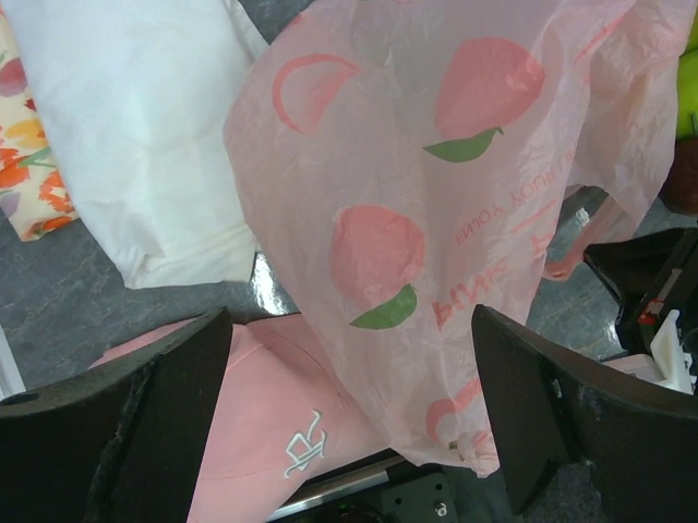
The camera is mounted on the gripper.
what is distance of the point at column 576, row 243 to the camera
It's roughly 36.4 centimeters from the lens.

For this image, is the camera closer to the point at column 343, row 416 or not, when compared with the point at column 570, row 426?
No.

Let me know the depth of the point at column 251, row 41.
It's about 35.2 centimeters away.

